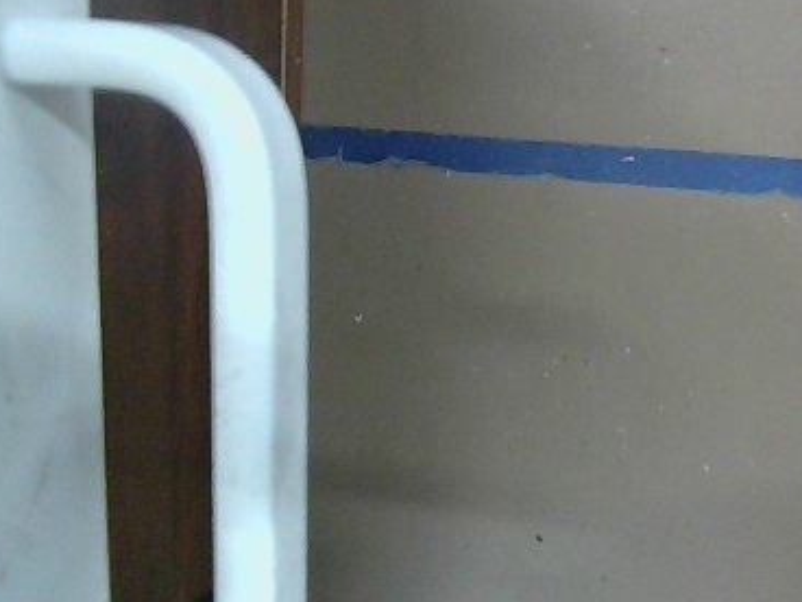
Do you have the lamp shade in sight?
Nope.
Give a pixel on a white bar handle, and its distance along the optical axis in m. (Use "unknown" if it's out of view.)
<245, 354>, 0.12 metres
